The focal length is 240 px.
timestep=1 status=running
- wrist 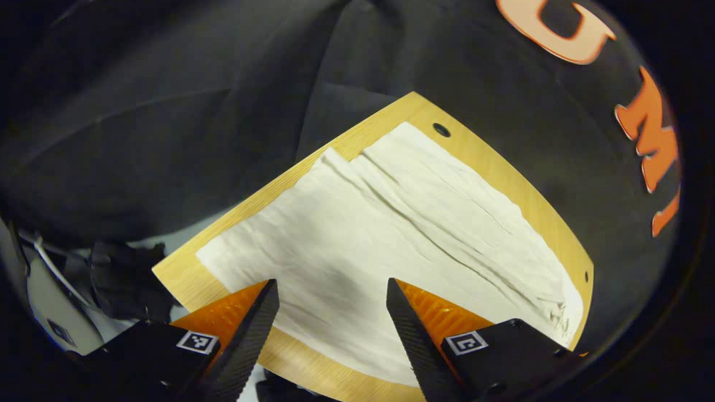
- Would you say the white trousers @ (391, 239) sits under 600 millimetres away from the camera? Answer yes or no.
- Yes.
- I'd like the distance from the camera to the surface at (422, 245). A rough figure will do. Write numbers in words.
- Three hundred nineteen millimetres.
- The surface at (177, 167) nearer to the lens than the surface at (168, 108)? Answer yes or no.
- No.
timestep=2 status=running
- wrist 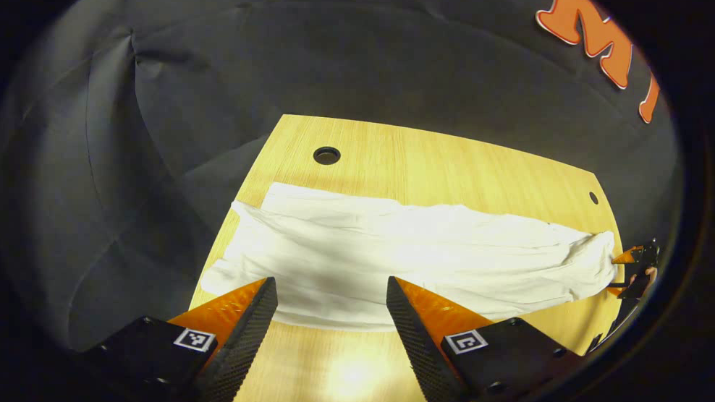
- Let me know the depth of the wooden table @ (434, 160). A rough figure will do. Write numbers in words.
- Four hundred eighty-five millimetres.
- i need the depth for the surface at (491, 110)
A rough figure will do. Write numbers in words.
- Four hundred thirty-six millimetres.
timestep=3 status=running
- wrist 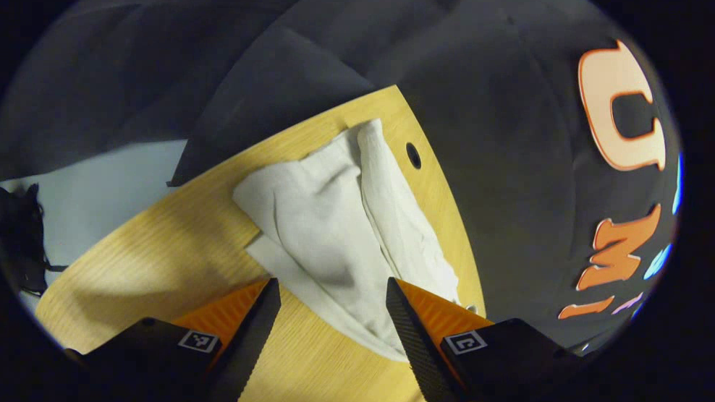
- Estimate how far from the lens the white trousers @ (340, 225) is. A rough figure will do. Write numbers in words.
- Two hundred twenty-one millimetres.
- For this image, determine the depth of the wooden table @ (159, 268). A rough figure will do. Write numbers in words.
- Ninety-five millimetres.
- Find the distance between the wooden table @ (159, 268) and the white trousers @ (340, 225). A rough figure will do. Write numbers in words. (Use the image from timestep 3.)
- One hundred sixty-two millimetres.
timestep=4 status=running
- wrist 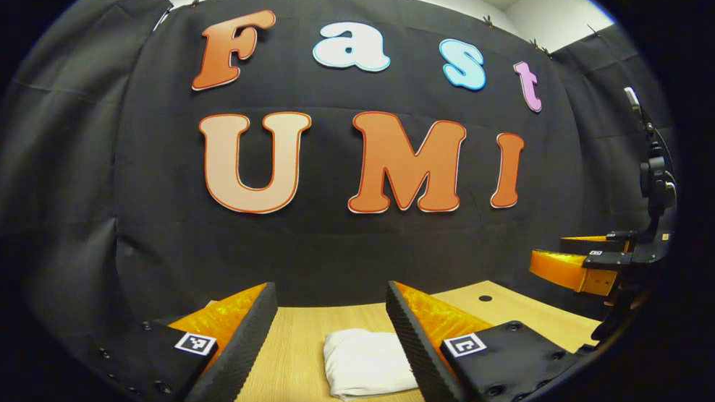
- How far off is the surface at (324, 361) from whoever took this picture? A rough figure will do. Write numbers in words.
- Three hundred seventy-nine millimetres.
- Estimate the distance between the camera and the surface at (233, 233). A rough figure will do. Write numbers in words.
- Five hundred thirty millimetres.
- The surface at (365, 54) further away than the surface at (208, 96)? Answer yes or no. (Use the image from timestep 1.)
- Yes.
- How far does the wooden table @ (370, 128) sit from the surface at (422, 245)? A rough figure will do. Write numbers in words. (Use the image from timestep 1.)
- Two hundred sixty-four millimetres.
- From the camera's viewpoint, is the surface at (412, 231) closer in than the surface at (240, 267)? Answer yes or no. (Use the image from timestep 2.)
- No.
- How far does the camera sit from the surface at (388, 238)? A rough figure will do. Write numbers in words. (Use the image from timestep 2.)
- Three hundred fifty-six millimetres.
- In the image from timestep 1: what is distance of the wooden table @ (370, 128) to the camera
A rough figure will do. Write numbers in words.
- Four hundred twenty-seven millimetres.
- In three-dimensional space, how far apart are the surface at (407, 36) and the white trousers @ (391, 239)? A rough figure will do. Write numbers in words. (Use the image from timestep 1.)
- Four hundred ninety-seven millimetres.
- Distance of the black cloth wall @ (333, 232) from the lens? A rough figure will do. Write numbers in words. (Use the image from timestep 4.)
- Five hundred eighty-six millimetres.
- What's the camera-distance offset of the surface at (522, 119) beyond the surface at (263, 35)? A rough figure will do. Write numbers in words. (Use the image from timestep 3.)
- One hundred eight millimetres.
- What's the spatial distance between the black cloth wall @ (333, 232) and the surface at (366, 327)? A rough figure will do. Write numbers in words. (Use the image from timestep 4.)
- Three hundred four millimetres.
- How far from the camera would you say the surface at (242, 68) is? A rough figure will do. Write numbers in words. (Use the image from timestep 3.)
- Three hundred forty millimetres.
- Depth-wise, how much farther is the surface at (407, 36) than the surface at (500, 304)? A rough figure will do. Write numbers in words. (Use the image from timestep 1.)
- Eighty-eight millimetres.
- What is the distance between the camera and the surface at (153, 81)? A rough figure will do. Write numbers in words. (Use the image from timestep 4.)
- Three hundred seventy-four millimetres.
